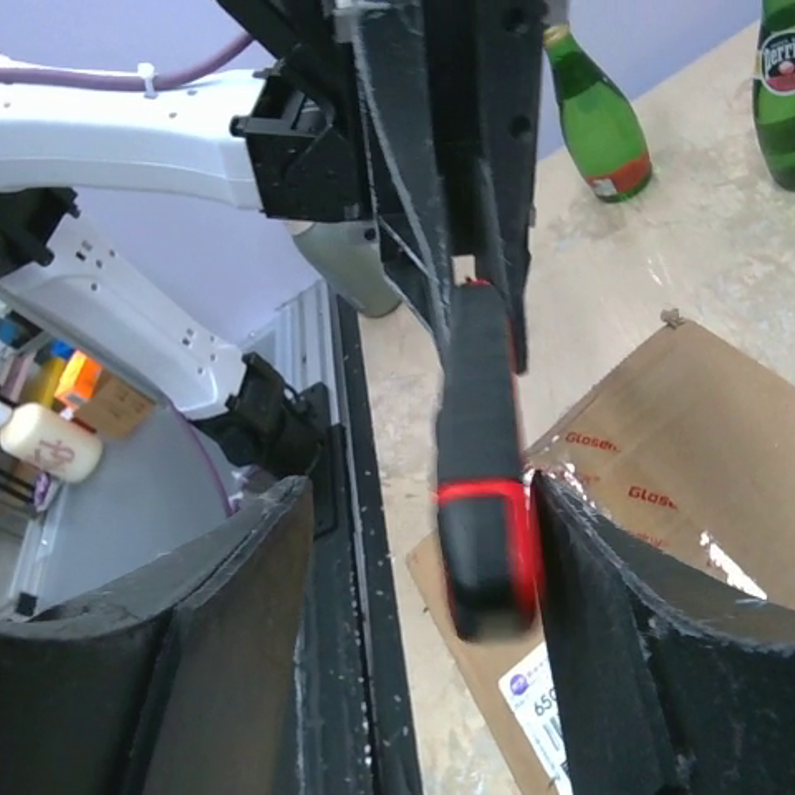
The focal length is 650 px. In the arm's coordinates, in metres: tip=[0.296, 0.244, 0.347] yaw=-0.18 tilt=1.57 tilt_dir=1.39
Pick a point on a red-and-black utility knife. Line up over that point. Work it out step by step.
Red-and-black utility knife: at (486, 514)
Going straight down, the gripper lands at: (732, 754)
Gap right in the image ≈ 0.029 m (measured in the arm's xy plane; from this camera angle, the point appears left of the landing spot)
Gap up in the image ≈ -0.028 m (measured in the arm's xy plane; from this camera angle, the point appears above the landing spot)
Image right, in the arm's axes = (cos(yaw), sin(yaw)) = (cos(-0.18), sin(-0.18)) = (0.984, -0.179)
Image up, in the arm's axes = (-sin(yaw), cos(yaw)) = (0.179, 0.984)
Move = gap right · image right + gap up · image up = 0.029 · (0.984, -0.179) + (-0.028) · (0.179, 0.984) = (0.024, -0.033) m
New position = tip + move = (0.296, 0.244) + (0.024, -0.033) = (0.320, 0.211) m
Length of the move = √(0.024² + (-0.033)²) = 0.041 m
Lined up before moving (within 0.02 m)? 0.041 ≥ 0.02, so no
